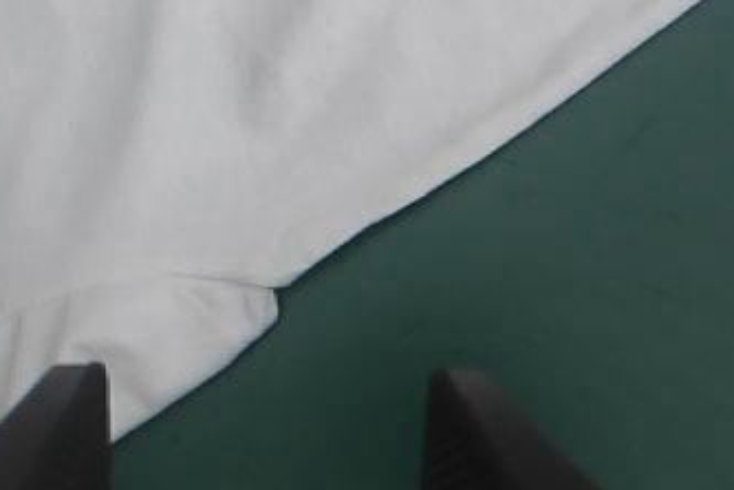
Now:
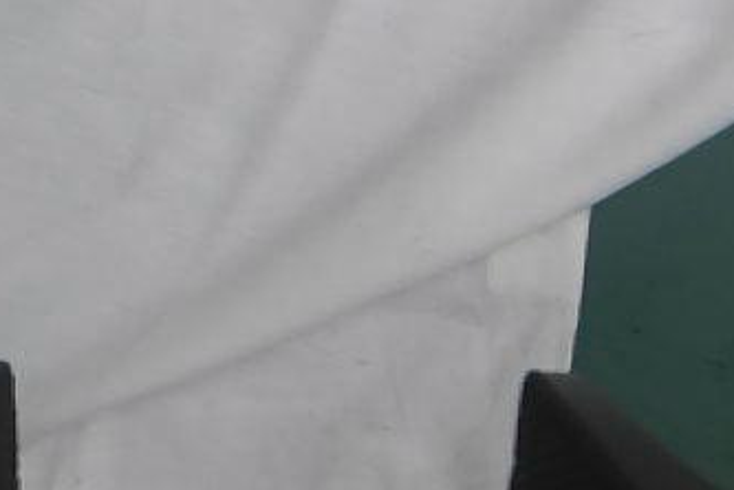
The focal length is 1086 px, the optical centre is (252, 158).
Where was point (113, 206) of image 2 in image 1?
hidden
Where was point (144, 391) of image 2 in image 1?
out of view
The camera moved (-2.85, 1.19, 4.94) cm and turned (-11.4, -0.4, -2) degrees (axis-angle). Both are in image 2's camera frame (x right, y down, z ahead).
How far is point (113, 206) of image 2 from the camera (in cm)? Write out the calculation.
In image 1: hidden, so can't triangulate
Depth ≈ 27.6 cm
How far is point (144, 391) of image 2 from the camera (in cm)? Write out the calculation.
In image 1: out of view, so can't triangulate
Depth ≈ 27.4 cm
